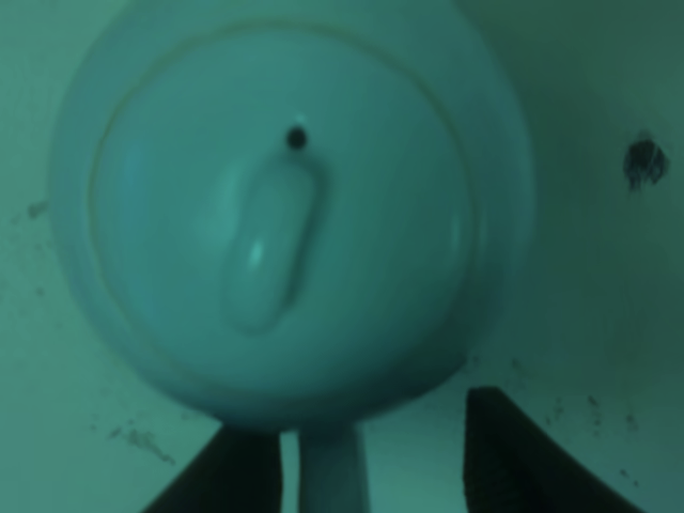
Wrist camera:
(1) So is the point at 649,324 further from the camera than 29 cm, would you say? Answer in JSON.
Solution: {"result": false}
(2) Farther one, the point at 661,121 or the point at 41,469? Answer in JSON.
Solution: {"result": "point at 41,469"}
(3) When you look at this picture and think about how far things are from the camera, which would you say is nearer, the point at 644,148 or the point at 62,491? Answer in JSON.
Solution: {"result": "point at 644,148"}
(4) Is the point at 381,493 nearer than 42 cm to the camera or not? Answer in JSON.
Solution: {"result": true}
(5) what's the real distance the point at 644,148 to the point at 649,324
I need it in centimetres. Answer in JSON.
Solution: {"result_cm": 4.3}
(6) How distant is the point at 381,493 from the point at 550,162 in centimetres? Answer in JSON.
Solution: {"result_cm": 9.5}
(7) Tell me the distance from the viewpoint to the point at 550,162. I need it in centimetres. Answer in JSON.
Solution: {"result_cm": 14.9}
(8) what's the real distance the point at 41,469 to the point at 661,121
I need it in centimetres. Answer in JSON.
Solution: {"result_cm": 17.5}
